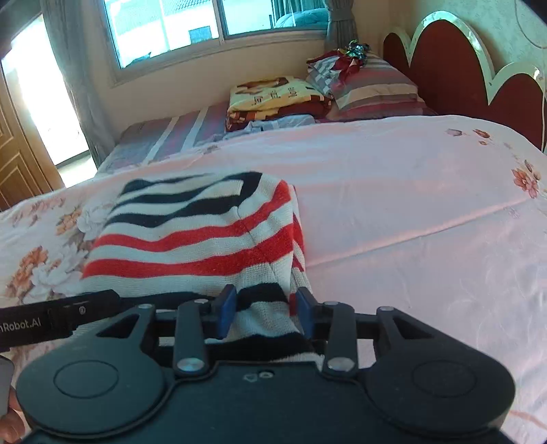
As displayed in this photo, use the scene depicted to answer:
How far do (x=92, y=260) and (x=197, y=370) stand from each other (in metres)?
0.19

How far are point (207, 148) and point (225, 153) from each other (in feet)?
0.14

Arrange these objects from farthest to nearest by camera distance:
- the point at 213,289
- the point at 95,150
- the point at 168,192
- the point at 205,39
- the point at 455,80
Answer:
the point at 95,150, the point at 205,39, the point at 455,80, the point at 168,192, the point at 213,289

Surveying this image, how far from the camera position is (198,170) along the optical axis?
35.7cm

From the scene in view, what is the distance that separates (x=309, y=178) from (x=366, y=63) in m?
1.11

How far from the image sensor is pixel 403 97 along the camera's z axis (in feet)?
3.06

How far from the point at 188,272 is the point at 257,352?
0.253ft

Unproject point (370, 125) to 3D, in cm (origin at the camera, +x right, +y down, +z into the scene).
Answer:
(17.8, -18.7, 39.3)

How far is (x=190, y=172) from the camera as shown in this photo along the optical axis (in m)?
0.36

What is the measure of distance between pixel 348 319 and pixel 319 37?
1.88m

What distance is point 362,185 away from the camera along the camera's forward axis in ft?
0.93

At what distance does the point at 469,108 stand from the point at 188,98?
66.05 inches

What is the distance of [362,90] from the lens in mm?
953

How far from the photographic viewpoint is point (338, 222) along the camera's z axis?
9.85 inches

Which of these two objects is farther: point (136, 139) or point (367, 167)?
point (136, 139)

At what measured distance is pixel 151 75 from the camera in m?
1.37

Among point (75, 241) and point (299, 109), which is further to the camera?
point (299, 109)

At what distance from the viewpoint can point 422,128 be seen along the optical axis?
369 millimetres

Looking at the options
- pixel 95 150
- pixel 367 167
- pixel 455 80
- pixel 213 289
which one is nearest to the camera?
pixel 213 289

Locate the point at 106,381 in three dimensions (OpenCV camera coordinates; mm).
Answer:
(-39, 35, 44)

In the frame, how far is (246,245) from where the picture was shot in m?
0.19

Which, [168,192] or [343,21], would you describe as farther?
[343,21]

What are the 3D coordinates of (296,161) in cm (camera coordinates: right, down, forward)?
(3.8, -9.7, 33.8)
